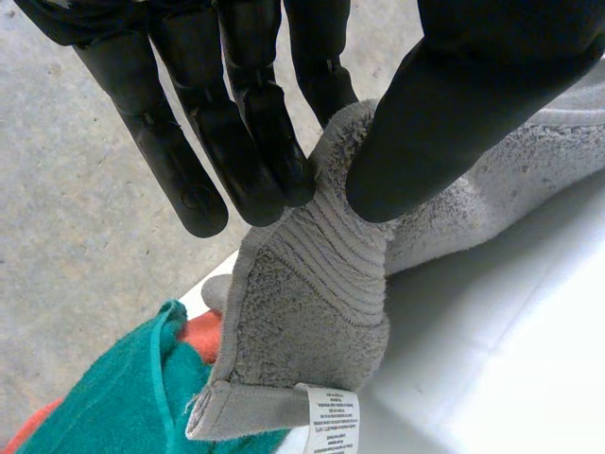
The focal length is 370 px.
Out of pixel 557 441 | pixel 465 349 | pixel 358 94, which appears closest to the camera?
pixel 557 441

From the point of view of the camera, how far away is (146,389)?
274 mm

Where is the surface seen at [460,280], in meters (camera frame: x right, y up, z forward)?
(0.121, -0.039, 0.285)

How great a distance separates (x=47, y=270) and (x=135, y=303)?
140 millimetres

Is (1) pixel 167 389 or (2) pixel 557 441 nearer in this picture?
(2) pixel 557 441

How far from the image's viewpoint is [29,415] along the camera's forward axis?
565mm

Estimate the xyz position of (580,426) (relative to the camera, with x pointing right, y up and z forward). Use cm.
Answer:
(12.8, -9.0, 17.0)

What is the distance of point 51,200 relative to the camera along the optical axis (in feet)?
1.855

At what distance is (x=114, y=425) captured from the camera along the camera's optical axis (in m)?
0.263

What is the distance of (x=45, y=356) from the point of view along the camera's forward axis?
0.571 metres

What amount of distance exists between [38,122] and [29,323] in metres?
0.304

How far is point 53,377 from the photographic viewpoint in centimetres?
57.7

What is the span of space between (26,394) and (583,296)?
0.715 meters

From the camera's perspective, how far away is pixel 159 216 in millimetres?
641

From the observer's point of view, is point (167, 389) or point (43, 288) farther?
point (43, 288)

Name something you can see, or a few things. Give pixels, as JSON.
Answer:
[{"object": "white tag", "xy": [333, 420]}]

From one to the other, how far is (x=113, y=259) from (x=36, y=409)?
252 mm

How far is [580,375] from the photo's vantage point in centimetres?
18.7
